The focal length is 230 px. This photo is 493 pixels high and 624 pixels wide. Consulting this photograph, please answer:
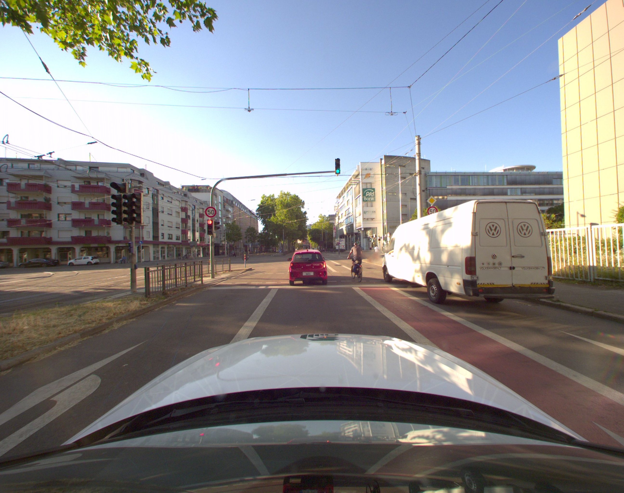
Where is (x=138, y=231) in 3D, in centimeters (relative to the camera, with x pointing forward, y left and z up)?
(4100, 3119, 234)

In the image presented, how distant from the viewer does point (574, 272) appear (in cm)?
876

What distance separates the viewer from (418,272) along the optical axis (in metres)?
7.38

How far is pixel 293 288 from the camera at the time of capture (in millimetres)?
9080

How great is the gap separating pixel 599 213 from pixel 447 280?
27.1m

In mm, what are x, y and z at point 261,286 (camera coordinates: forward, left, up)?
(9572, 2244, -1674)

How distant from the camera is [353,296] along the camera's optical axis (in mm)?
7255

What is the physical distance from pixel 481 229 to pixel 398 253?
162 inches

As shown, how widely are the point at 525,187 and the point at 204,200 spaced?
96192mm

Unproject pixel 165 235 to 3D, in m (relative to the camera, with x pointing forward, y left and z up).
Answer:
(50.61, 32.72, 2.12)

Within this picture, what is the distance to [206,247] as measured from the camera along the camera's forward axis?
73401 mm

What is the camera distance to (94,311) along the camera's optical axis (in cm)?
535

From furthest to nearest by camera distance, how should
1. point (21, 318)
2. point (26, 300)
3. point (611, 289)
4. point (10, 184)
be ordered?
point (10, 184)
point (26, 300)
point (611, 289)
point (21, 318)

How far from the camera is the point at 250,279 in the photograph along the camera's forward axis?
1188 cm

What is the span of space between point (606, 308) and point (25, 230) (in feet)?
206

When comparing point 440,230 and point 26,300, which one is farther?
point 26,300

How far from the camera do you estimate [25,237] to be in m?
36.5

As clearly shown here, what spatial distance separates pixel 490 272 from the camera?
4.95 metres

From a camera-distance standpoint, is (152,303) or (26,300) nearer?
(152,303)

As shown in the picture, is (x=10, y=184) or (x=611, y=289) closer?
(x=611, y=289)

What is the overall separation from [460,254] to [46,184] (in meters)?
57.8

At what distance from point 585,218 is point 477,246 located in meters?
27.8

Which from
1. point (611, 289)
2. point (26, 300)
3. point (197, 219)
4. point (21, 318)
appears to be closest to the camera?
point (21, 318)
